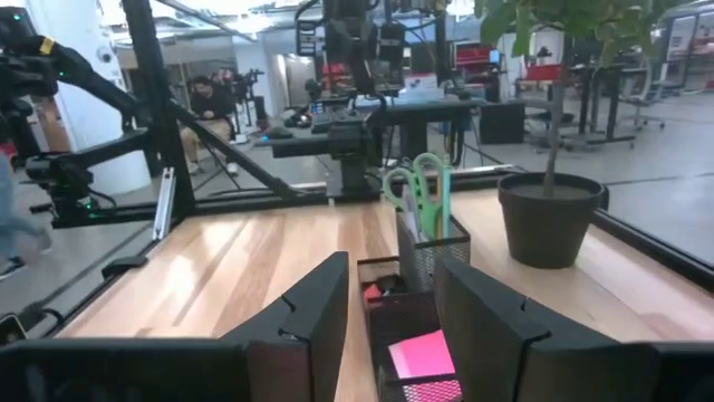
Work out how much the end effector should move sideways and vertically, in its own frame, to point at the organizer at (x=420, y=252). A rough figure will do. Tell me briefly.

You'd move 4 centimeters right and 10 centimeters down.

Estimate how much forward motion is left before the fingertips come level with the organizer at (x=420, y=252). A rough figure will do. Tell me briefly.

I'd say 20 centimeters.

